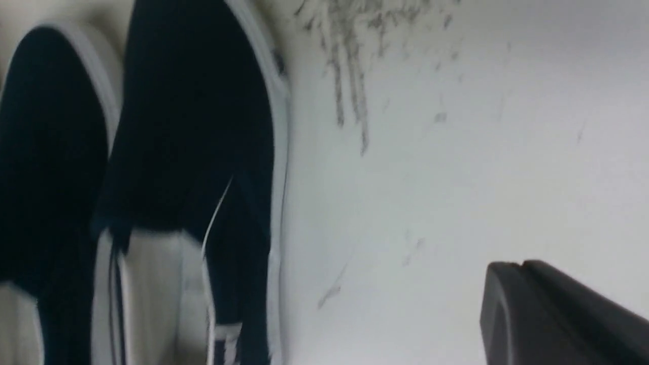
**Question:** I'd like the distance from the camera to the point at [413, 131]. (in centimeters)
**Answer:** In camera coordinates, the point at [413, 131] has a depth of 28.3cm.

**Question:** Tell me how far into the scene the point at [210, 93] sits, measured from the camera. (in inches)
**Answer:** The point at [210, 93] sits 10.3in from the camera.

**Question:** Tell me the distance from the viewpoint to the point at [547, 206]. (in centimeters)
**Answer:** Seen from the camera, the point at [547, 206] lies at a depth of 26.2cm.

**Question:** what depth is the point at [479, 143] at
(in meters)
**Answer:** The point at [479, 143] has a depth from the camera of 0.273m.

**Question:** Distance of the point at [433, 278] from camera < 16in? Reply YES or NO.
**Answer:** YES

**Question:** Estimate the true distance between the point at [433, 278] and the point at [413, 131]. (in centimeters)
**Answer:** Measured point to point, the point at [433, 278] and the point at [413, 131] are 9.0cm apart.

